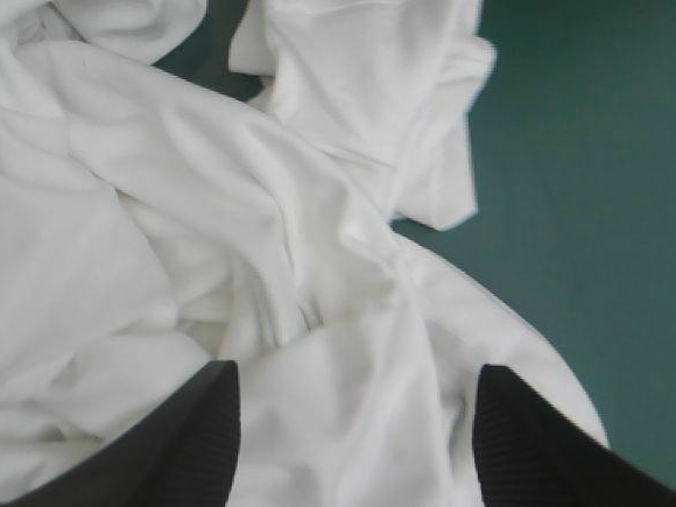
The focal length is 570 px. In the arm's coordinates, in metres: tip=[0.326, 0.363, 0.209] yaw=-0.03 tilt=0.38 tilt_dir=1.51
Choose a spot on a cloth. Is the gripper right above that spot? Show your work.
Cloth: pixel (171, 226)
Spot straight below the gripper: (349, 334)
Error right in the image ≈ -0.075 m
Error up in the image ≈ 0.044 m
Image right, in the arm's axes = (cos(yaw), sin(yaw)) = (cos(-0.03), sin(-0.03)) = (1.000, -0.030)
Image up, in the arm's axes = (-sin(yaw), cos(yaw)) = (0.030, 1.000)
Move = error right * image right + error up * image up = -0.075 * (1.000, -0.030) + 0.044 * (0.030, 1.000) = (-0.074, 0.046) m
New position = tip + move = (0.326, 0.363) + (-0.074, 0.046) = (0.252, 0.409) m
Length of the move = sqrt((-0.074)^2 + 0.046^2) = 0.087 m
Lined up (within 0.02 m)? 0.087 >= 0.02, so no
